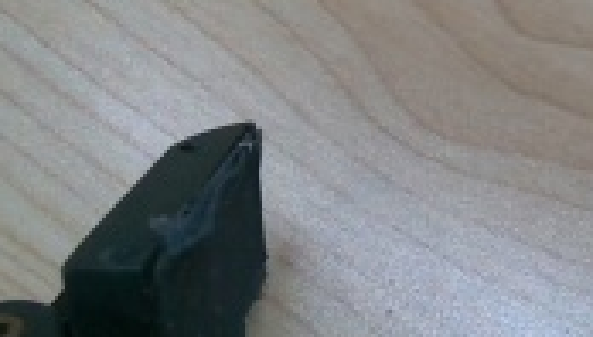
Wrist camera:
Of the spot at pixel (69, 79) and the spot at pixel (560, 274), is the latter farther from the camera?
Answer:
no
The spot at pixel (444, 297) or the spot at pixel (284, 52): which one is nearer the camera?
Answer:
the spot at pixel (444, 297)
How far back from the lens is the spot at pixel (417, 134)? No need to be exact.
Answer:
roughly 5 inches
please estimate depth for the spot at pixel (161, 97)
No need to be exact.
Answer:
roughly 5 inches
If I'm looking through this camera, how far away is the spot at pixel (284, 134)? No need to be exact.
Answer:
roughly 5 inches
